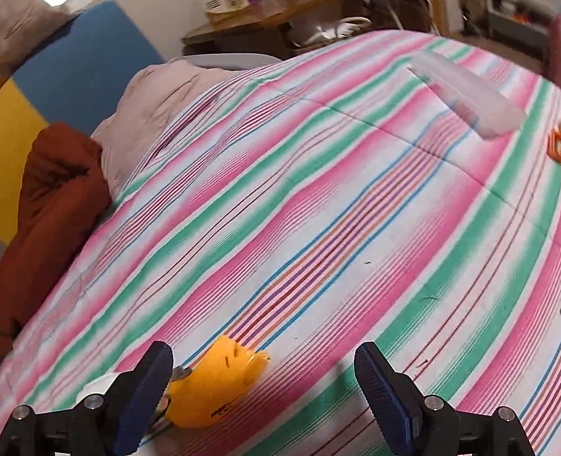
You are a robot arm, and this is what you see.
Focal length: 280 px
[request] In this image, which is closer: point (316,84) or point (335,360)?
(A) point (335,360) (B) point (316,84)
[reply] A
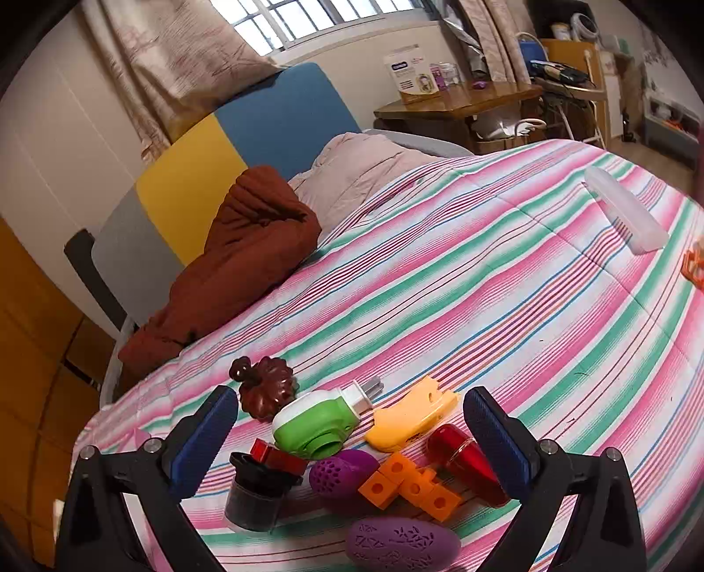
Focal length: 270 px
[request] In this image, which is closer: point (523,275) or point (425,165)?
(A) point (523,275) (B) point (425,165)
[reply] A
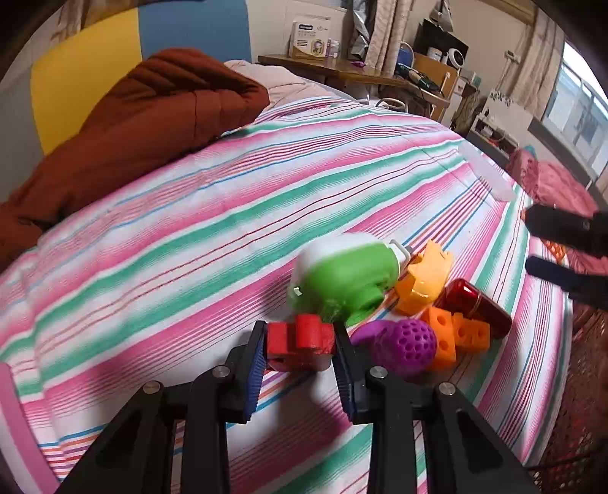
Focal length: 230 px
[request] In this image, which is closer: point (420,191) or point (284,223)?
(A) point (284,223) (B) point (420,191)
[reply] A
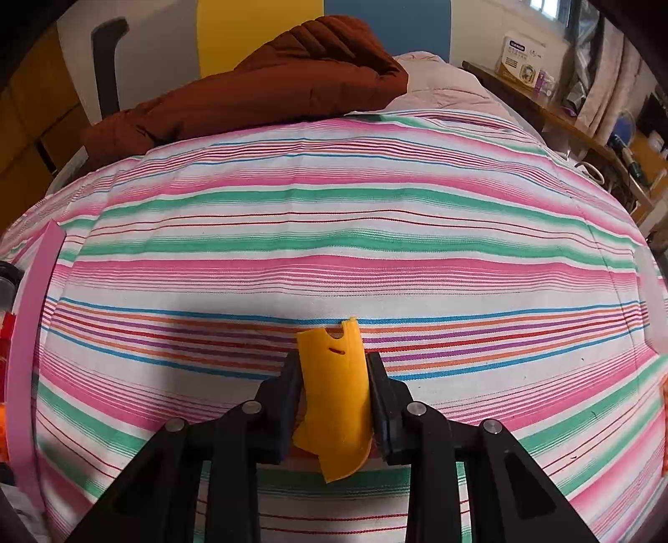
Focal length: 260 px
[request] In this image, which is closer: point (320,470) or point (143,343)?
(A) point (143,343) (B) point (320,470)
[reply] B
